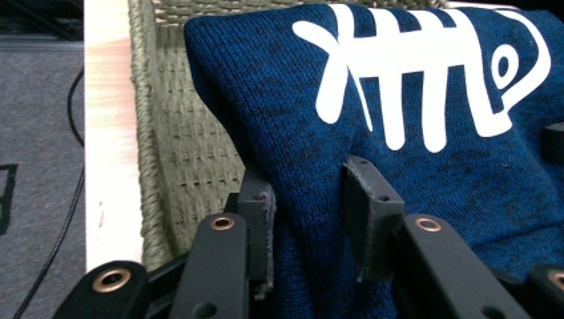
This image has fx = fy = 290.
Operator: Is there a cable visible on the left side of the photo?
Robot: Yes, a thin dark one.
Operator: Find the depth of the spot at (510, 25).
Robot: Approx. 15.2 centimeters
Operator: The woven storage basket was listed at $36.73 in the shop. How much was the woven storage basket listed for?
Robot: $36.73
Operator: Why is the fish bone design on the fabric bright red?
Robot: It's actually white, not red.
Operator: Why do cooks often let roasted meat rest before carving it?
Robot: Resting helps the meat keep more of its juices when it is cut.
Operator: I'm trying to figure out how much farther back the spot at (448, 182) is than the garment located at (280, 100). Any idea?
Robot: Approx. 4.6 centimeters
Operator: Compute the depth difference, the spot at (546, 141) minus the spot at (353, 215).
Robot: Approx. 7.5 centimeters
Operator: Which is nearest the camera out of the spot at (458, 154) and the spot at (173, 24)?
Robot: The spot at (458, 154)
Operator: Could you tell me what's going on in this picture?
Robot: A black robotic gripper is holding a dark blue fabric item with a white fish-skeleton design, above a woven basket.
